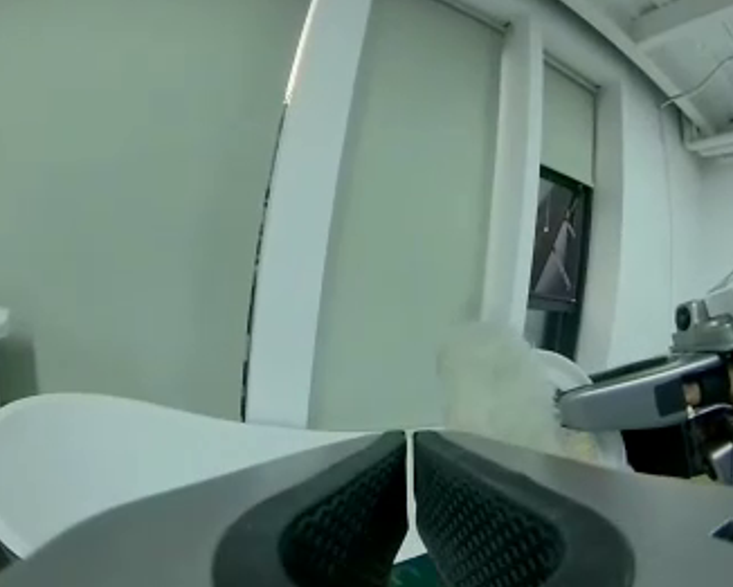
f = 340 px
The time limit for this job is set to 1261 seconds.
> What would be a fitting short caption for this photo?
Gripper view of a white-walled room
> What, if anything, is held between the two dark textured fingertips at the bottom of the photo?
Nothing can be seen held between the fingertips.
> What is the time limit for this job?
The time limit for this job is 1261 seconds.
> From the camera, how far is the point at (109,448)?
About 79.0 cm.
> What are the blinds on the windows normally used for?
They are used to block or soften the light coming in and give privacy.
